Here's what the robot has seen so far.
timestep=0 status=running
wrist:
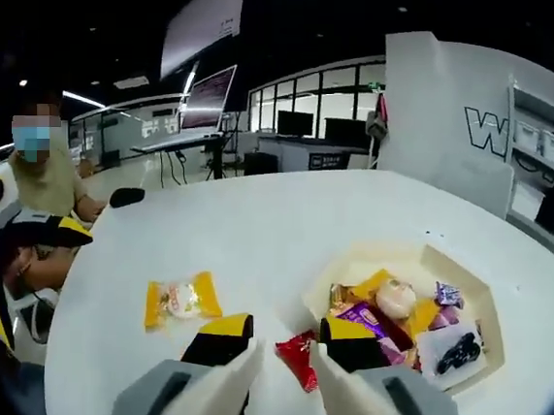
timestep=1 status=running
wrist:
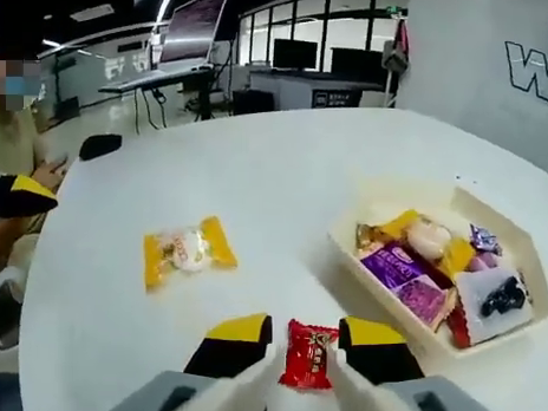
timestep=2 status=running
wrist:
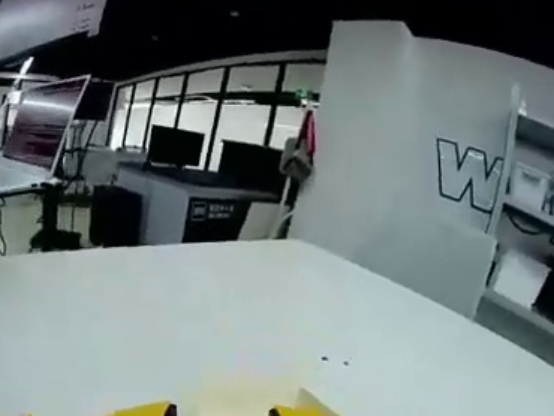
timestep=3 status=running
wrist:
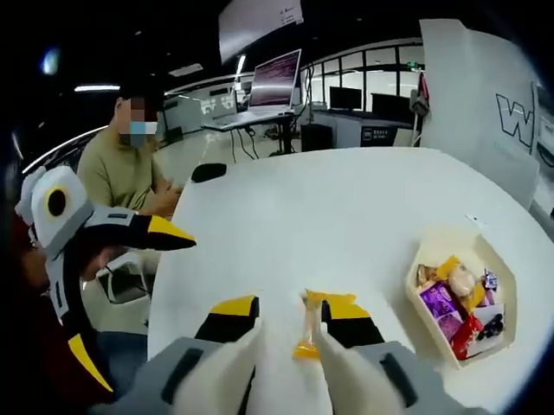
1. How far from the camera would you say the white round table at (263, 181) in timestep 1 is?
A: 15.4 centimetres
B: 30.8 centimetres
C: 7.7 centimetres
B
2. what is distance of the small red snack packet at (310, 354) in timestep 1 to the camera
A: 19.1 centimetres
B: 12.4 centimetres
B
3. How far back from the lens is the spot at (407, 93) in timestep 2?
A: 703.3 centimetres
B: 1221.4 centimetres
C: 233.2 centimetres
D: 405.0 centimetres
C
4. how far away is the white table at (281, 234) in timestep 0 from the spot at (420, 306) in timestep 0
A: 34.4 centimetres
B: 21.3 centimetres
B
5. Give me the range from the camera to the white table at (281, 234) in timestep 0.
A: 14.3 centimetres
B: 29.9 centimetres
B
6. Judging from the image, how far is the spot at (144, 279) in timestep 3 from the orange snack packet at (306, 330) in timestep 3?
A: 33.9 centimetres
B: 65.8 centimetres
B
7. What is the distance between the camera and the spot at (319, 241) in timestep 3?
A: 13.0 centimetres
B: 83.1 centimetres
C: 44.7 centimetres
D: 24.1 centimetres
D
